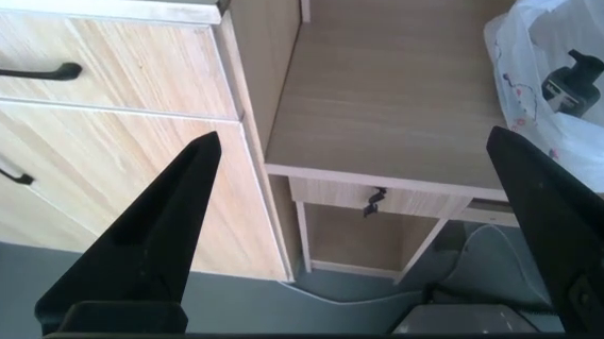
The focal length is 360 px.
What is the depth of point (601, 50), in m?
0.537
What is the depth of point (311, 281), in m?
1.112
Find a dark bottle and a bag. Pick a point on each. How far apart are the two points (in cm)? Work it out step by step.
Dark bottle: at (571, 95), depth ≈ 46.7 cm
Bag: at (569, 15), depth ≈ 60.1 cm
Offset in the image plane ≈ 18.6 cm
Depth offset = 60.1 − 46.7 = 13.4 cm
Distance = √(offset in the image plane² + depth offset²) = √(18.6² + 13.4²) = 22.9 cm
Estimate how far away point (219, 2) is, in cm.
29.3
